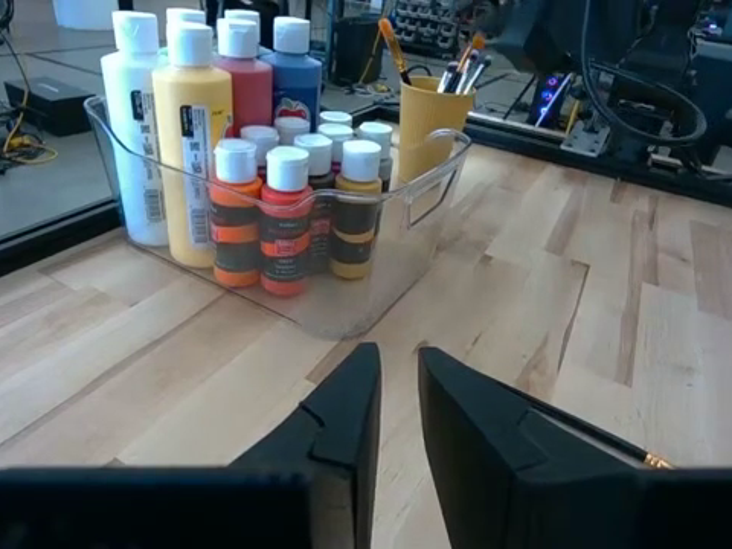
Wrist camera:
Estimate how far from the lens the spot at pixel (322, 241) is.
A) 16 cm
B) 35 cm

B)

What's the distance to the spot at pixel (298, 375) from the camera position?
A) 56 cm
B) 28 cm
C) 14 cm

B)

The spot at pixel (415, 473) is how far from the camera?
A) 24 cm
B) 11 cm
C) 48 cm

A)

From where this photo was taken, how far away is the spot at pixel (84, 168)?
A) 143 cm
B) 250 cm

B)

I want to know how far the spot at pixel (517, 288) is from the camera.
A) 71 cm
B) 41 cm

B)

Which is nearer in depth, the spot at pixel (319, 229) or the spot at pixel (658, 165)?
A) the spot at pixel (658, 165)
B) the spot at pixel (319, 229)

B)

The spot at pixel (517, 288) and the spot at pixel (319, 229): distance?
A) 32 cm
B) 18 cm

B)

